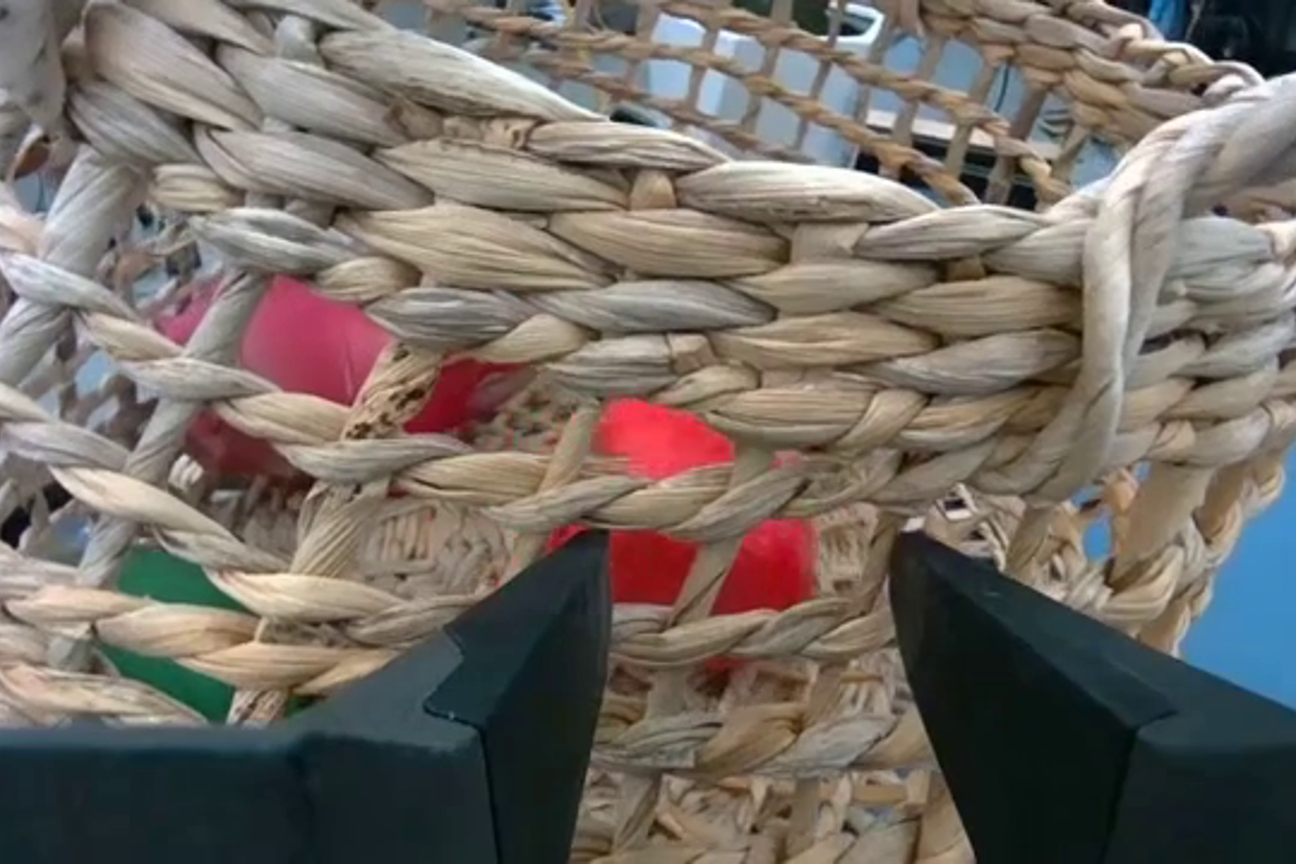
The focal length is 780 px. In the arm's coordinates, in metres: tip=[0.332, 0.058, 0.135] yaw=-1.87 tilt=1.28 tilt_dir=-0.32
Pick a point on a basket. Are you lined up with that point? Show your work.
Basket: at (1028, 382)
Spot straight below the gripper: (745, 573)
Gap right in the image ≈ 0.036 m
Gap up in the image ≈ 0.010 m
Image right, in the arm's axes = (cos(yaw), sin(yaw)) = (cos(-1.87), sin(-1.87)) = (-0.295, -0.956)
Image up, in the arm's axes = (-sin(yaw), cos(yaw)) = (0.956, -0.295)
Move = gap right × image right + gap up × image up = 0.036 × (-0.295, -0.956) + 0.010 × (0.956, -0.295) = (-0.001, -0.037) m
New position = tip + move = (0.332, 0.058) + (-0.001, -0.037) = (0.331, 0.021) m
Length of the move = √((-0.001)² + (-0.037)²) = 0.037 m
Lined up (within 0.02 m)? 0.037 ≥ 0.02, so no
